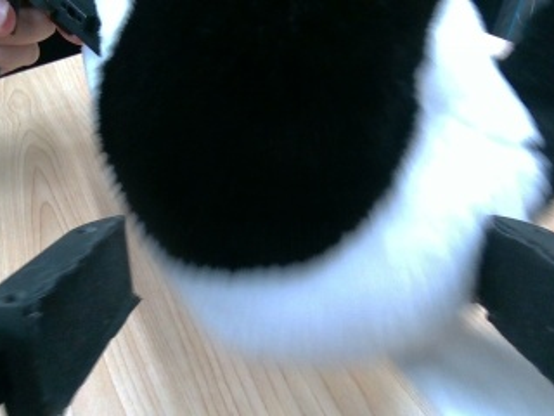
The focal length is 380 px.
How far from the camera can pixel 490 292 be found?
8.4 centimetres

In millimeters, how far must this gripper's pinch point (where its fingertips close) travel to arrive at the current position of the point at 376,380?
108

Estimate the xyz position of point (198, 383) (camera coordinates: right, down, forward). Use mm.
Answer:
(-39, 86, 183)

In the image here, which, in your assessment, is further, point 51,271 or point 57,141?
point 57,141

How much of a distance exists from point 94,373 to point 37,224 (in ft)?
0.432

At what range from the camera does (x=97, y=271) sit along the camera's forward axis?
0.070m

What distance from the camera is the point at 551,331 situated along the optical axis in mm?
69

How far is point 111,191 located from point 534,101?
0.875 ft

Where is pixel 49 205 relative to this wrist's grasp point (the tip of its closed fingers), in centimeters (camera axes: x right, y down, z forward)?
(-17.8, -0.8, 16.6)

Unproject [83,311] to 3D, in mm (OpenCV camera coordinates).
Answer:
(-34, 18, 66)

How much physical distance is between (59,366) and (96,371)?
0.507ft

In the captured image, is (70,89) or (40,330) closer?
(40,330)

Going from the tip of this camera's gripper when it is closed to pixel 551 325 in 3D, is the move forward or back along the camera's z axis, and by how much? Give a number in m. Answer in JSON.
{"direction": "back", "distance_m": 0.044}

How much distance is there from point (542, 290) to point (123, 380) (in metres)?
0.187

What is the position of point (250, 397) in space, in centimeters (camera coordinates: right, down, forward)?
(-1.3, 9.0, 17.7)

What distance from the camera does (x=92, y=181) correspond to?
29.5cm

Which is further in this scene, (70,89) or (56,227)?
(70,89)

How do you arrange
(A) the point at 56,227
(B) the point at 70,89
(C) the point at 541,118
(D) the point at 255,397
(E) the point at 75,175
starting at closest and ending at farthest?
(C) the point at 541,118 → (D) the point at 255,397 → (A) the point at 56,227 → (E) the point at 75,175 → (B) the point at 70,89

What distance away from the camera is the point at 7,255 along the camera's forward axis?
0.249 meters

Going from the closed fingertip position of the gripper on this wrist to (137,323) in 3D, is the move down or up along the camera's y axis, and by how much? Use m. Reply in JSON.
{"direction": "down", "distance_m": 0.058}

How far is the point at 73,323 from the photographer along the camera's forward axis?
0.063 m

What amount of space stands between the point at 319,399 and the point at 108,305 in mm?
134

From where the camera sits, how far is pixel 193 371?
0.617 ft

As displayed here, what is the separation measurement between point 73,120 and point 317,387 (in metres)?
0.327

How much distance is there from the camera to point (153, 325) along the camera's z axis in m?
0.207

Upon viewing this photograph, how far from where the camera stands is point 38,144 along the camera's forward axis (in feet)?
1.095

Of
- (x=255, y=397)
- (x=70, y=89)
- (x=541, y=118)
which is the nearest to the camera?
(x=541, y=118)
